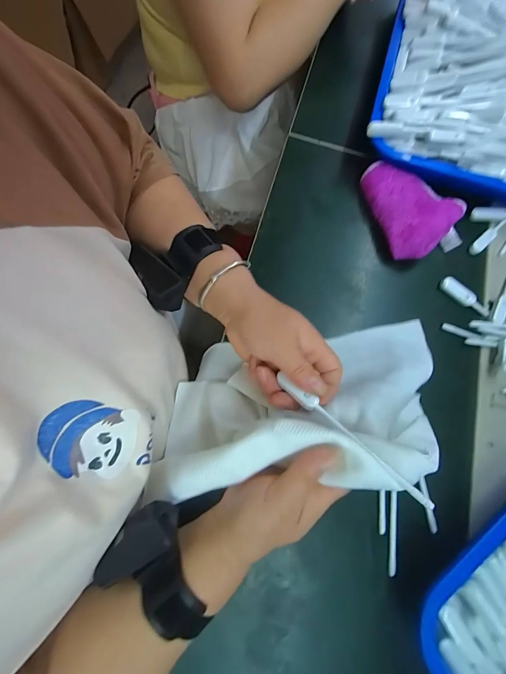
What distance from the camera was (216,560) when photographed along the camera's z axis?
0.22 meters

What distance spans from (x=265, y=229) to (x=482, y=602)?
42.4 cm

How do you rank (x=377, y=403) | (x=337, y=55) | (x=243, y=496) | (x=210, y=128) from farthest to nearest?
1. (x=210, y=128)
2. (x=337, y=55)
3. (x=377, y=403)
4. (x=243, y=496)

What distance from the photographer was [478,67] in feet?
1.26

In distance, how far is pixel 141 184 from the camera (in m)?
0.28

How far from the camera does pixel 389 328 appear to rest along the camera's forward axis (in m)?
0.35

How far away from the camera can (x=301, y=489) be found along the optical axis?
213 mm

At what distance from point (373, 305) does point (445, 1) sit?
16.68 inches

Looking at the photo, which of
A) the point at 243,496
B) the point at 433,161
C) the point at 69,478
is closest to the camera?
the point at 69,478

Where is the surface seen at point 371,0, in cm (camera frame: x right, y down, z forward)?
(17.1, -48.5, 43.6)

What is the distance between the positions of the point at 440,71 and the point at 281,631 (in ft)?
2.17

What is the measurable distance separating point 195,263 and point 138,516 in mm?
210

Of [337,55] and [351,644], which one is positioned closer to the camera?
[351,644]

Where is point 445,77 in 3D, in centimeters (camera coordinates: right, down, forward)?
(24.7, -33.3, 38.6)

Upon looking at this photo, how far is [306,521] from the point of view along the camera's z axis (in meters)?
0.22

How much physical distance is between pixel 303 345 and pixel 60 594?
0.24 metres

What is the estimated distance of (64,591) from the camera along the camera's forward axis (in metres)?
0.20

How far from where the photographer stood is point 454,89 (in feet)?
1.27

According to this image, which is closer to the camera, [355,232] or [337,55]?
[355,232]

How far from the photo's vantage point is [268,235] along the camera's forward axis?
393 millimetres

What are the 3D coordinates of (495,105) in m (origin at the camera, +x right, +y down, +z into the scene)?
(0.301, -0.287, 0.375)

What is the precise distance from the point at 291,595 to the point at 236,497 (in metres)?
0.13
